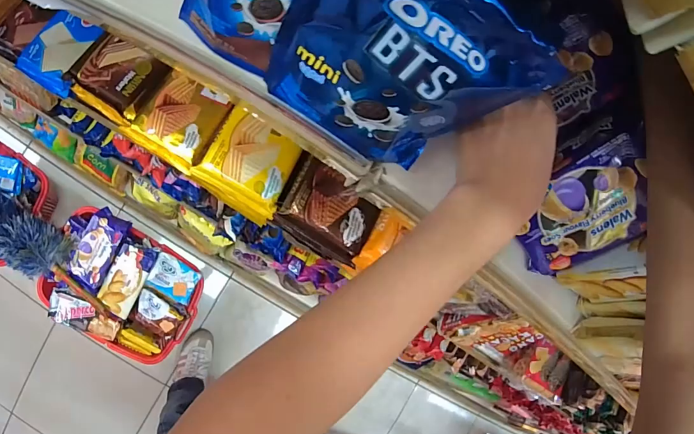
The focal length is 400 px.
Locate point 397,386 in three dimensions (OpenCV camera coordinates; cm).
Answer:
(20.2, 60.0, 132.5)

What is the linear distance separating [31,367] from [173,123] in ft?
3.281

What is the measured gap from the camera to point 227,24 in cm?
22.6

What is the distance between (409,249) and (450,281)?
3.0 cm

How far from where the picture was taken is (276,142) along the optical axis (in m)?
0.412

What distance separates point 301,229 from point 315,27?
0.739 feet

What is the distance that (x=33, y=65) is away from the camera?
0.345m

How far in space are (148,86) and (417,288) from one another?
0.385m

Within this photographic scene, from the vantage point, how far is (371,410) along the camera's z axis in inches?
51.89

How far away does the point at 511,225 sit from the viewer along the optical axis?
0.234 metres

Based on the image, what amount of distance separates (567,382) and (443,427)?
952 mm

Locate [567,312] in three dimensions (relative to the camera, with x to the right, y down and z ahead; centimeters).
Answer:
(24.4, 9.7, 37.1)

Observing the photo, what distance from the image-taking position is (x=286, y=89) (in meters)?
0.249

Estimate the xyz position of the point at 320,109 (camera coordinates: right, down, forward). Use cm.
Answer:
(-1.6, -6.9, 25.0)

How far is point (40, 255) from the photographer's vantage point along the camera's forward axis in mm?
648

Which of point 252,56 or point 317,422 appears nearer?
point 317,422

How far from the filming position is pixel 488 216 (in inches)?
9.07

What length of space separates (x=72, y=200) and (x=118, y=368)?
511 mm

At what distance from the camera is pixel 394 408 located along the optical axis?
1.310 meters
